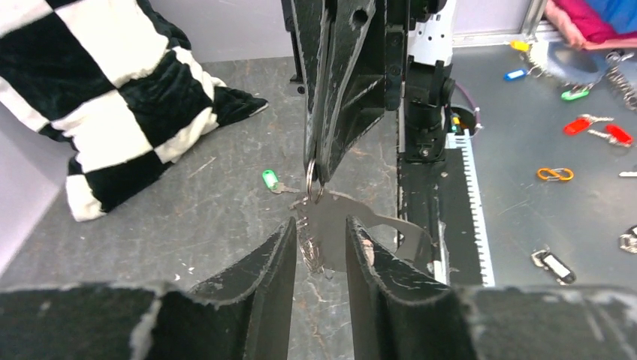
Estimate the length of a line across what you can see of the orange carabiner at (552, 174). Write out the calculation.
Actual size ≈ 5.5 cm
Edges: (537, 174), (573, 174)
Size in the image = 573 − 537 = 36 px
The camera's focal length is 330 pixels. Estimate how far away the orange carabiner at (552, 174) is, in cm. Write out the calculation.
Depth = focal length × actual size / size in the image = 330 × 5.5 / 36 = 50.4 cm
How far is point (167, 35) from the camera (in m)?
0.663
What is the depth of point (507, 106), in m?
0.633
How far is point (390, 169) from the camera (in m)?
0.588
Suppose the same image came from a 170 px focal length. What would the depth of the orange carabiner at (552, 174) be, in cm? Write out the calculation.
Depth = focal length × actual size / size in the image = 170 × 5.5 / 36 = 26.0 cm
